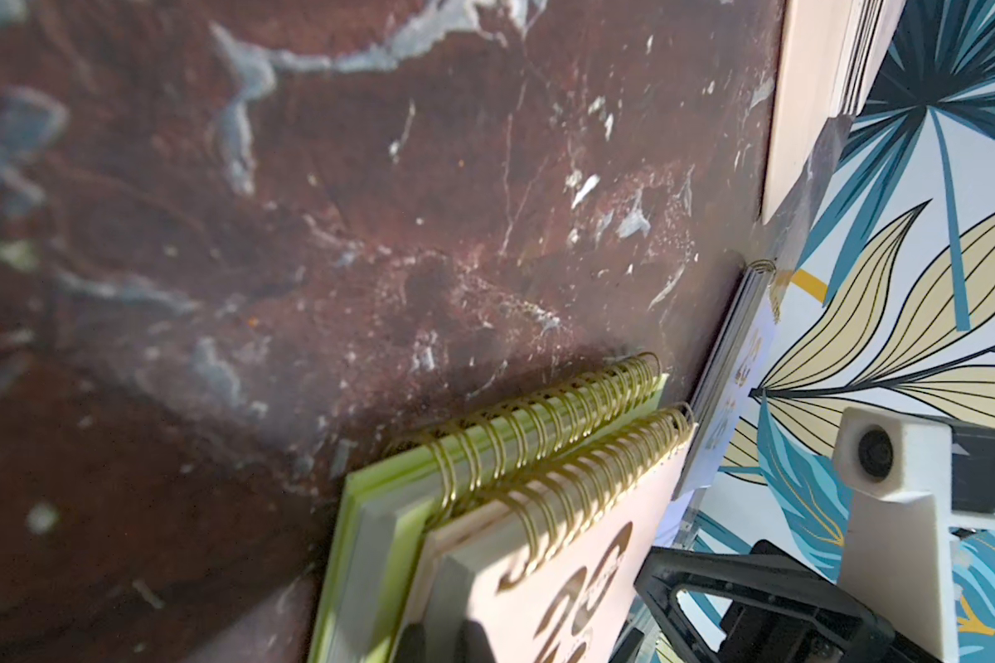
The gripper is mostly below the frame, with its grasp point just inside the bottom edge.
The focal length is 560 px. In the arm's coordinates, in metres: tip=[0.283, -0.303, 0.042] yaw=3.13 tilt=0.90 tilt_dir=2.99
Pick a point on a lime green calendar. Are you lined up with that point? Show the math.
Lime green calendar: pixel (329, 635)
Spot straight below the gripper: (441, 644)
Error right in the picture ≈ -0.009 m
Error up in the picture ≈ -0.005 m
Picture right, in the arm's axes = (cos(yaw), sin(yaw)) = (cos(3.13), sin(3.13)) = (-1.000, 0.012)
Picture up, in the arm's axes = (-sin(yaw), cos(yaw)) = (-0.012, -1.000)
Move = error right * picture right + error up * picture up = -0.009 * (-1.000, 0.012) + (-0.005) * (-0.012, -1.000) = (0.009, 0.005) m
Goal = tip + move = (0.283, -0.303) + (0.009, 0.005) = (0.292, -0.298) m
Distance to move = sqrt(0.009^2 + 0.005^2) = 0.010 m
Lined up (within 0.02 m)? 0.010 < 0.02, so yes
